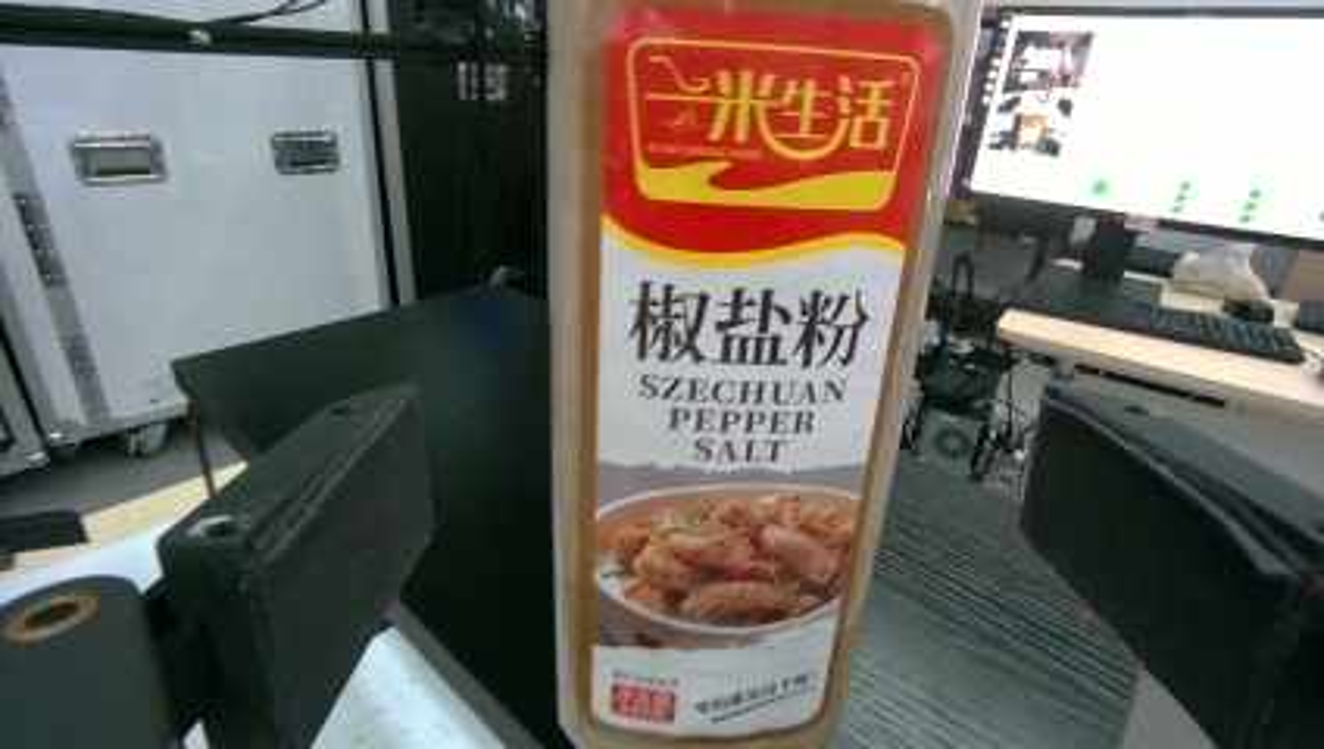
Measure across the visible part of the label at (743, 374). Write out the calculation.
Real size ≈ 5.1 cm
Edge pixels: (597, 366), (881, 383)
Size in pixels = √((881 − 597)² + (383 − 366)²) = 285 px
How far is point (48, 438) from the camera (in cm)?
156.8
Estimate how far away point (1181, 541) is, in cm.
6.9
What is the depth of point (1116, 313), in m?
1.202
